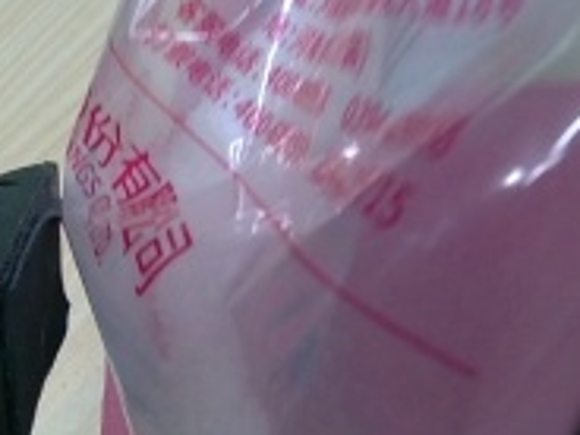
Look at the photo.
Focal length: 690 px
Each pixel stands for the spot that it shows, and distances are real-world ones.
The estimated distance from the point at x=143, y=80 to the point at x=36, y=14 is 20 cm.
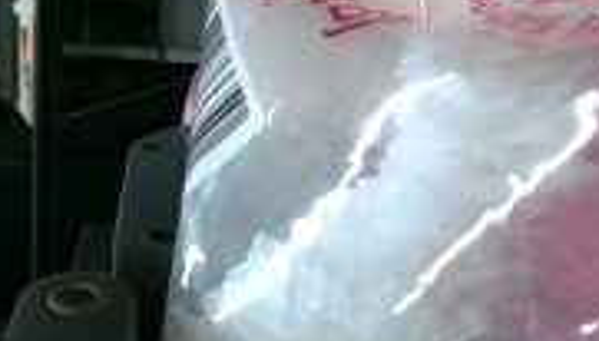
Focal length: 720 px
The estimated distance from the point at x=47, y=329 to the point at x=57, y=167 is 113 cm.
